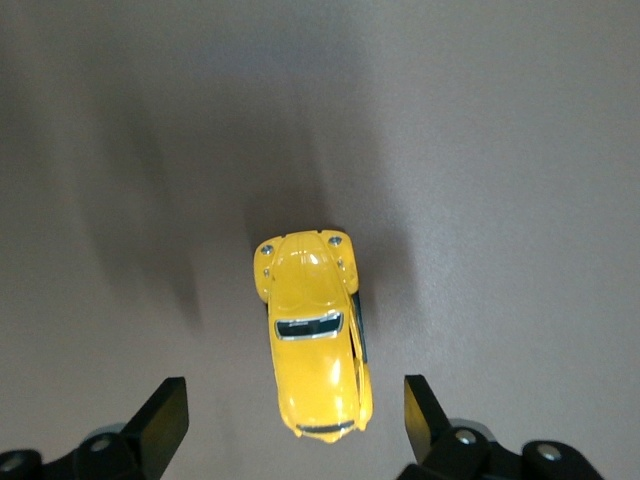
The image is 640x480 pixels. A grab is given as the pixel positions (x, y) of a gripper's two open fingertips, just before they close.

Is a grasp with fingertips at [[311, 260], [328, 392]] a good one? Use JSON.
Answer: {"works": false, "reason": "too_narrow"}

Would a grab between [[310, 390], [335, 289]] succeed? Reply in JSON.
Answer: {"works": false, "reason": "too_narrow"}

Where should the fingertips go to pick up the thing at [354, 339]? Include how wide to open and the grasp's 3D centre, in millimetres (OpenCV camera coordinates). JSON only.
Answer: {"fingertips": [[255, 333], [381, 314]], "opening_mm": 61, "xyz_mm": [-2, 39, 183]}

